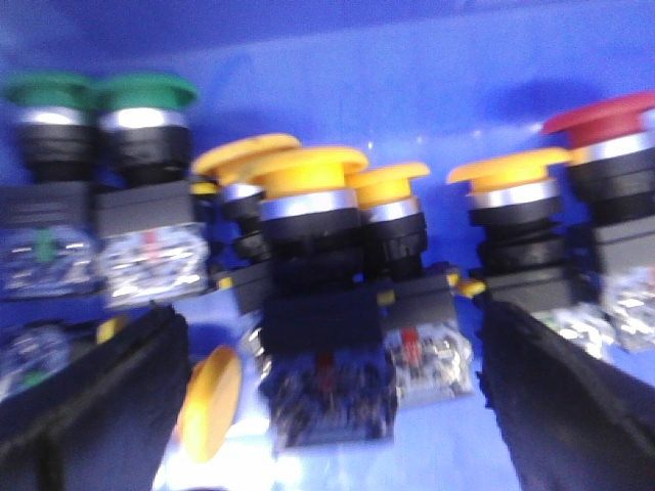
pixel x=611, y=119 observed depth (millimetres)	155
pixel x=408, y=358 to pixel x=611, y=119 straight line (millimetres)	96
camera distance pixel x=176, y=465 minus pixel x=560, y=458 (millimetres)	106
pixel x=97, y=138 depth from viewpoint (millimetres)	177
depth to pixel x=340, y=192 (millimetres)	135
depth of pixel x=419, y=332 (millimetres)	157
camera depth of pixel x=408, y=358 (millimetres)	157
